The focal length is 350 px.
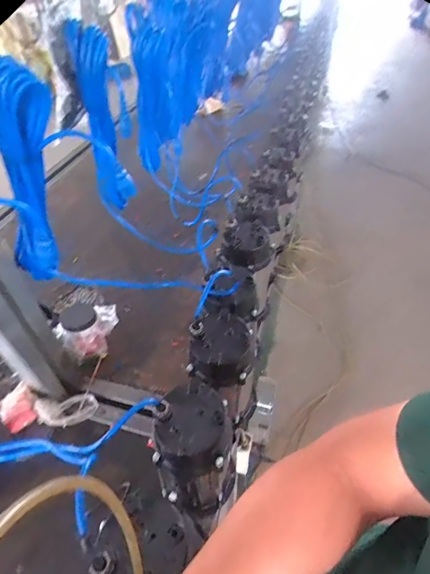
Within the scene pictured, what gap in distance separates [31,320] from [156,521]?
0.428 metres

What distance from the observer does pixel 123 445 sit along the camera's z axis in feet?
2.459

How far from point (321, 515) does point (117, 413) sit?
0.567 metres

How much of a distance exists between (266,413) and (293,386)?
24.11 inches

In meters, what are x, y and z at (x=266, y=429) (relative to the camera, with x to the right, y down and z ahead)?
(0.211, 0.578, 1.408)

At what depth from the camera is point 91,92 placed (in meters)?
0.627

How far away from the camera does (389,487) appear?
0.308 metres

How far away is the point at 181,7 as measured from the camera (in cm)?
86.9

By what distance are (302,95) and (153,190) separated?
104.0cm

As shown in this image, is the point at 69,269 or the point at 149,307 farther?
the point at 69,269

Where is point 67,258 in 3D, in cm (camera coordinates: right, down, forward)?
(-48.8, -9.4, 114.1)

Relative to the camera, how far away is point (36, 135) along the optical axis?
0.501 meters

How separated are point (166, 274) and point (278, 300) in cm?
108.4

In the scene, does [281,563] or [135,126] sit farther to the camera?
[135,126]

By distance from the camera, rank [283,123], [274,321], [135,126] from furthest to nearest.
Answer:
[274,321]
[283,123]
[135,126]

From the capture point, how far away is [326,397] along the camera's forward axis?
1.504 metres

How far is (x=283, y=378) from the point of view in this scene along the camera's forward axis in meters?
2.008

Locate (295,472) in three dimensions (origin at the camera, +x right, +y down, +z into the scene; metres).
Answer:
(0.081, 0.187, 0.349)

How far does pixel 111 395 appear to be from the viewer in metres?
0.810

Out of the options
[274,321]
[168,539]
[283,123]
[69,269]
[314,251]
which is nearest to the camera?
[168,539]

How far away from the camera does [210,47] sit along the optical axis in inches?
45.80

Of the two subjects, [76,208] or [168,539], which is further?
[76,208]

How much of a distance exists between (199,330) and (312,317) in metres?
1.496
